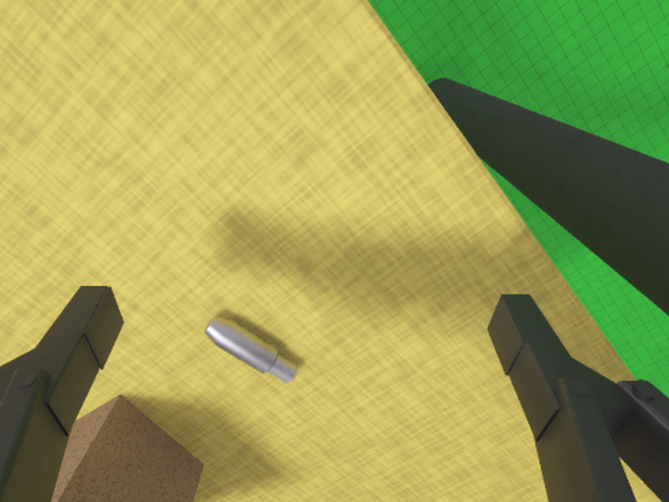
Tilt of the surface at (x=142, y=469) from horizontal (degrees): 90 degrees
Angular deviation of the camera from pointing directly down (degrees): 26 degrees
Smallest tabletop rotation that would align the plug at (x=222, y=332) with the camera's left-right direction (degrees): 40 degrees
